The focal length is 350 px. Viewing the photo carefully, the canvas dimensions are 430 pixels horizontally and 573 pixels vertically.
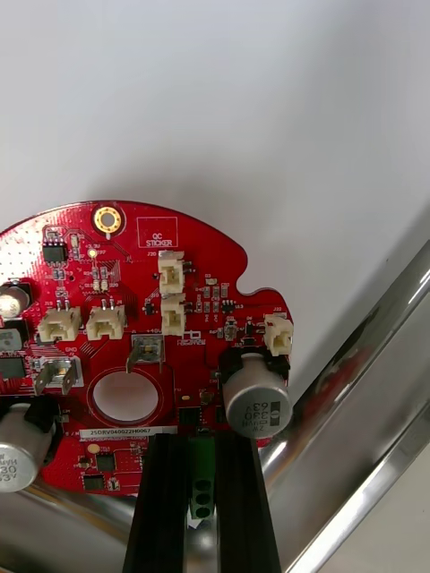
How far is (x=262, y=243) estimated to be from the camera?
0.402ft

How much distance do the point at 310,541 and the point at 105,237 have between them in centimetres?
12.2

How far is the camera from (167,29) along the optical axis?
0.344 ft

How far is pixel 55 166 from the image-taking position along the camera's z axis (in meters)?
0.110

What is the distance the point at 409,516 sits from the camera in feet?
0.529

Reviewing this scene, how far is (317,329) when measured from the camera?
13.2 centimetres

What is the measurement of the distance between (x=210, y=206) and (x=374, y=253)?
0.062m

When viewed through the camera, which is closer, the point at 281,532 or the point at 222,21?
the point at 222,21

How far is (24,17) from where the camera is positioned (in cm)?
10.0

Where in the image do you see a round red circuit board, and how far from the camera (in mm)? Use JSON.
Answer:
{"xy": [134, 331], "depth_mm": 92}

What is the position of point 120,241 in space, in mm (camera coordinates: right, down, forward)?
(-20, -9, 83)

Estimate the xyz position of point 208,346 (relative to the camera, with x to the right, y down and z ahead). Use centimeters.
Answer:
(0.0, 1.8, 9.5)

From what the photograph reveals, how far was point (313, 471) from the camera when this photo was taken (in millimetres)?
128

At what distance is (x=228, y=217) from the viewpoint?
0.119 m

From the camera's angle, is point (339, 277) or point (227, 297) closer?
point (227, 297)

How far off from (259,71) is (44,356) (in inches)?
4.16

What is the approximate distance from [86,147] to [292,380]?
0.111 meters
